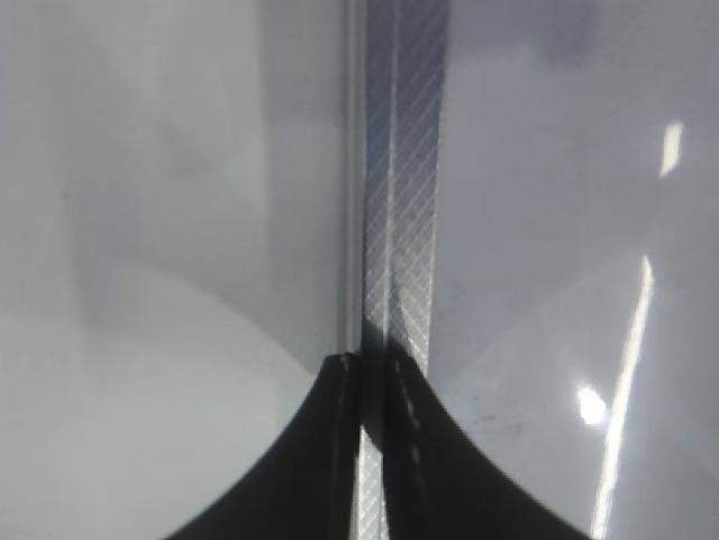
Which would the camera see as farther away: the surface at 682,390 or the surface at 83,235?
the surface at 682,390

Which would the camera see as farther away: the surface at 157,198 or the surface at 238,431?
the surface at 238,431

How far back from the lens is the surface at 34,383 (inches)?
4.8 inches

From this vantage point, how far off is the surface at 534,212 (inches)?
5.0 inches

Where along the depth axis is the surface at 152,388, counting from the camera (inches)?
5.1 inches

